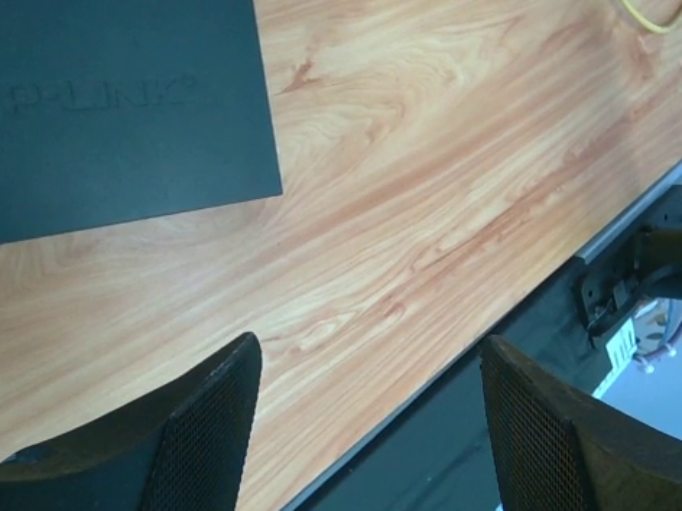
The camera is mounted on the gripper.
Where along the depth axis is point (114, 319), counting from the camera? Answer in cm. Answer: 25.1 centimeters
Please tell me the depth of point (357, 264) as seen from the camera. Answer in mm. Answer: 324 millimeters
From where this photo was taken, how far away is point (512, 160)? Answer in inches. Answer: 15.6 inches
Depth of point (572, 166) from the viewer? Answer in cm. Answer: 44.0 centimeters
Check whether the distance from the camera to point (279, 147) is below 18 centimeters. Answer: nope
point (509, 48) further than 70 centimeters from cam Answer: nope
